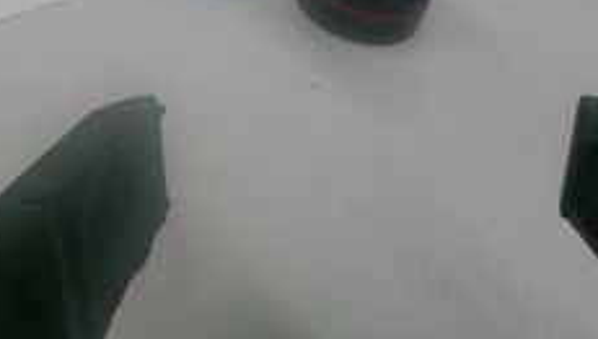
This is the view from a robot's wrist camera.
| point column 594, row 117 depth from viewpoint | 0.089 m |
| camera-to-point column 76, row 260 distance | 0.070 m |
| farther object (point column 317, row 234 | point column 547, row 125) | point column 547, row 125 |
